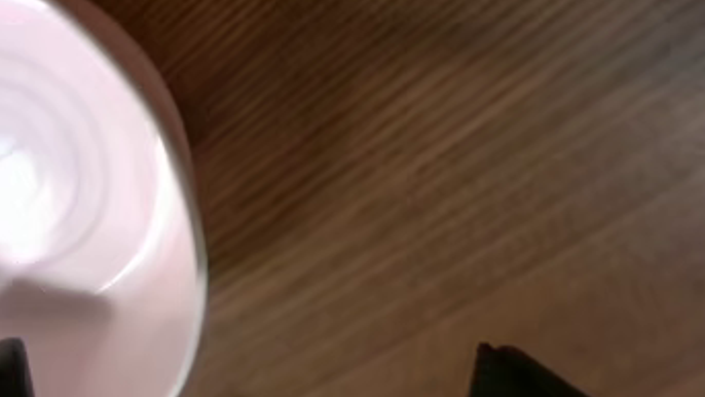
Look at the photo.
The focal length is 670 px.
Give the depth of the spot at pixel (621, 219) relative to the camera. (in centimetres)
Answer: 17.2cm.
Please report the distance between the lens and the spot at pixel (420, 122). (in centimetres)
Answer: 16.0cm.
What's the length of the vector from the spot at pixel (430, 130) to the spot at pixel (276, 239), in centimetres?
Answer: 4.8cm.
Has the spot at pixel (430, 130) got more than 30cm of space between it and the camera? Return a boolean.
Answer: False
